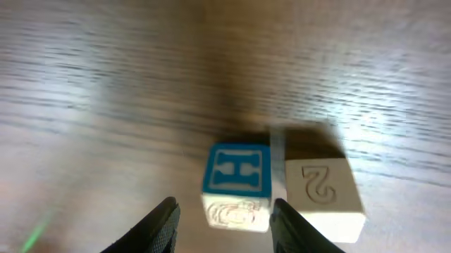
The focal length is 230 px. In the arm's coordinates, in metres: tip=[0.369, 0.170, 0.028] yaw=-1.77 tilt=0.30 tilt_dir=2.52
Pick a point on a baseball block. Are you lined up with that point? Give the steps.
Baseball block: pixel (237, 176)
Where the gripper would land: (224, 199)
Offset right in the image: about 0.004 m
Offset up in the image: about 0.004 m
Image right, in the arm's axes = (cos(yaw), sin(yaw)) = (cos(-1.77), sin(-1.77)) = (-0.198, -0.980)
Image up, in the arm's axes = (-sin(yaw), cos(yaw)) = (0.980, -0.198)
Move = offset right * image right + offset up * image up = 0.004 * (-0.198, -0.980) + 0.004 * (0.980, -0.198) = (0.003, -0.005) m
Goal = tip + move = (0.369, 0.170) + (0.003, -0.005) = (0.372, 0.165) m
Distance to move = sqrt(0.003^2 + (-0.005)^2) = 0.006 m
Lined up (within 0.02 m)? 0.006 < 0.02, so yes
